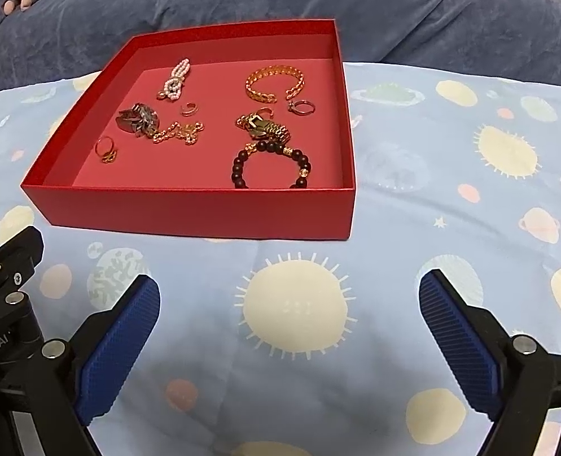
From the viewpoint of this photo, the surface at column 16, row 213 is 10.0 inches away.
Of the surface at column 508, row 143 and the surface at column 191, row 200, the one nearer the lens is the surface at column 191, row 200.
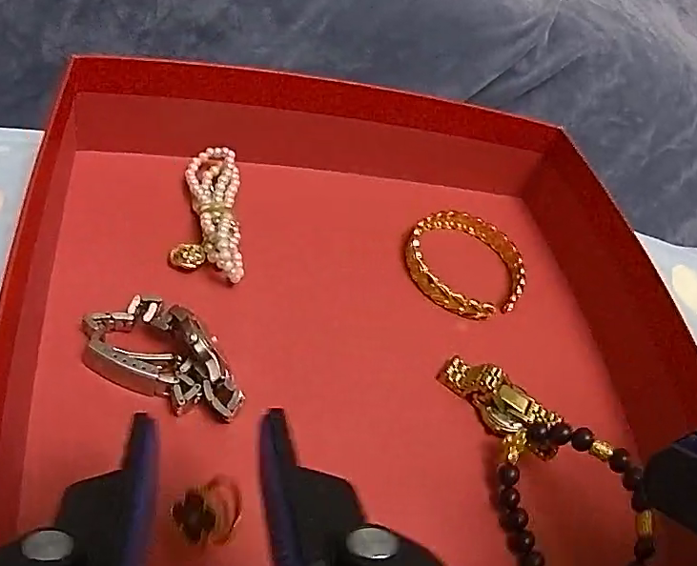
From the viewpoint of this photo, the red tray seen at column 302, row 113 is 9.9 inches away.
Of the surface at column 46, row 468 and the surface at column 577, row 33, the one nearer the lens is the surface at column 46, row 468.
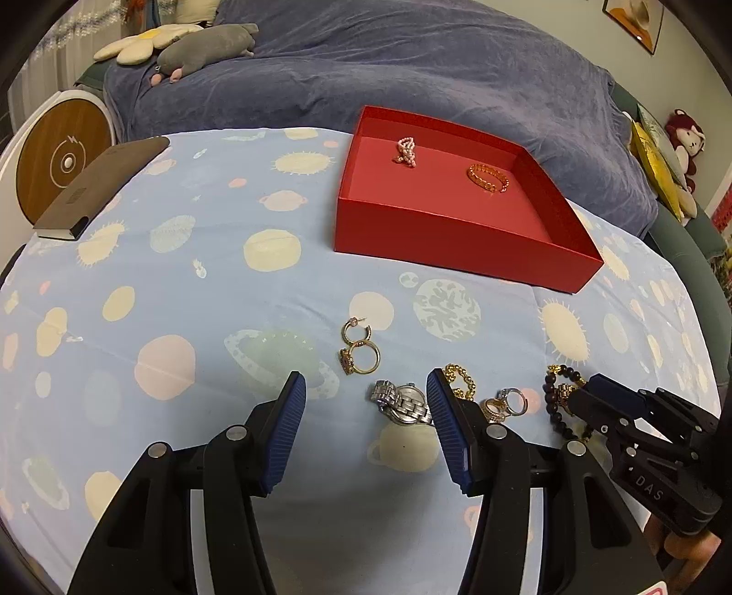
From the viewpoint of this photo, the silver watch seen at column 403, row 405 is 5.9 inches away.
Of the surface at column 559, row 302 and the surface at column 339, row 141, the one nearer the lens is the surface at column 559, row 302.
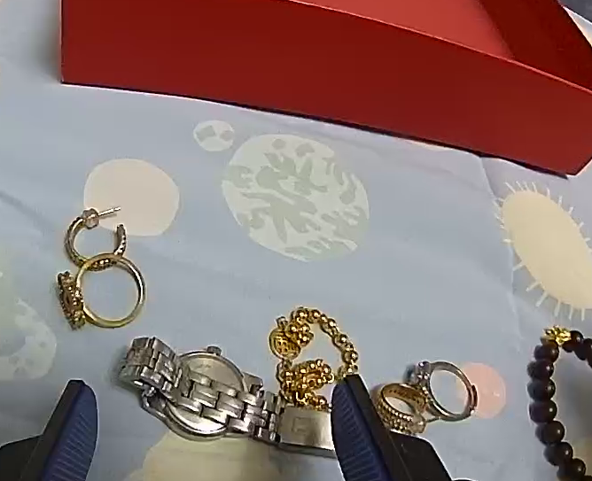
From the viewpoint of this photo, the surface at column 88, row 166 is 6.5 inches away.
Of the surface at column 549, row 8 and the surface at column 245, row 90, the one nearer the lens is the surface at column 245, row 90.
